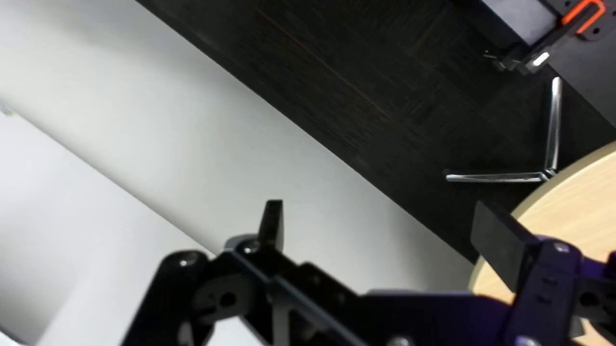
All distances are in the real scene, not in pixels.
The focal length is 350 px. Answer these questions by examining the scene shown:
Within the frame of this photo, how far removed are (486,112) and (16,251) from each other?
1.289 metres

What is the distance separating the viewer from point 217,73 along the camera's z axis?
1.198 m

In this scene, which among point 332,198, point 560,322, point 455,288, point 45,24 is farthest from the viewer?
point 455,288

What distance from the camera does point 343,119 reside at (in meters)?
1.310

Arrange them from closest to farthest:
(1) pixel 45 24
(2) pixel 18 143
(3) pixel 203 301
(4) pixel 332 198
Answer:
(3) pixel 203 301
(2) pixel 18 143
(1) pixel 45 24
(4) pixel 332 198

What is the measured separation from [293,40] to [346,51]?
18.9cm

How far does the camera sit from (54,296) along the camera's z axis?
0.472m

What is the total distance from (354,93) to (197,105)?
1.885 feet

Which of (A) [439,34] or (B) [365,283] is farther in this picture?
(A) [439,34]

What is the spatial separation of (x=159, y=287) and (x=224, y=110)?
976mm

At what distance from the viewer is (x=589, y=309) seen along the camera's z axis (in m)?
0.113

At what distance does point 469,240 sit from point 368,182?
0.476m

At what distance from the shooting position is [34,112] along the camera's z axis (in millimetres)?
587

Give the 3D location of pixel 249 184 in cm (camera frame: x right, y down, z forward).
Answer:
(-14.3, 2.4, 82.1)

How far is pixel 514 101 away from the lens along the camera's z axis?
3.908 feet

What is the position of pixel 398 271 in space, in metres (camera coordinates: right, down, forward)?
(0.235, 0.261, 0.950)

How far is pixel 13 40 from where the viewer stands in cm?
67.2

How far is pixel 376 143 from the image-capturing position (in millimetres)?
1322

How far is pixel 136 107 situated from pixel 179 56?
16.07 inches

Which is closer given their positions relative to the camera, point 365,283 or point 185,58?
point 365,283

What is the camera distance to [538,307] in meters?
0.083

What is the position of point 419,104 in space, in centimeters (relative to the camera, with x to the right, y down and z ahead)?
(38.5, -24.7, 124.6)

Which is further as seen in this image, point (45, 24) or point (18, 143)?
point (45, 24)
